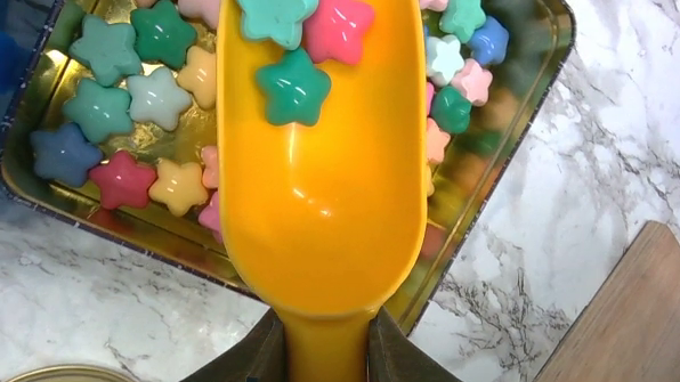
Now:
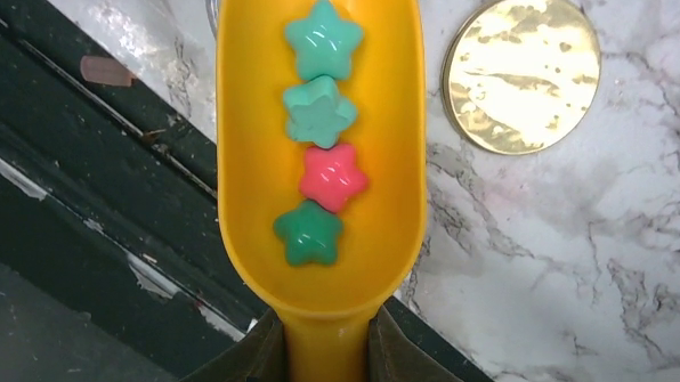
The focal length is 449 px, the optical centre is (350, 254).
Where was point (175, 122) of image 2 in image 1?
out of view
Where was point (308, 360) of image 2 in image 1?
moved
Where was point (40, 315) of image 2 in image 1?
out of view
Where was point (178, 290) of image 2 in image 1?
out of view
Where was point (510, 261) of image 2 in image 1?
out of view
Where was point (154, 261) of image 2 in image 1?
out of view
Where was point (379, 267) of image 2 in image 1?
moved
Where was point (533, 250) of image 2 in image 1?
out of view
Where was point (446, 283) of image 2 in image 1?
out of view
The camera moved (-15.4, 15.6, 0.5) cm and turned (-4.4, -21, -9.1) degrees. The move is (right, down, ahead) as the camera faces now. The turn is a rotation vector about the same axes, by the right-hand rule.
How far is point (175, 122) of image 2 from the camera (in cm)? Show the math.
In image 1: out of view, so can't triangulate
Depth ≈ 26.7 cm
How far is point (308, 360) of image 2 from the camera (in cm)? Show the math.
In image 1: it moved, so can't triangulate
Depth ≈ 12.1 cm
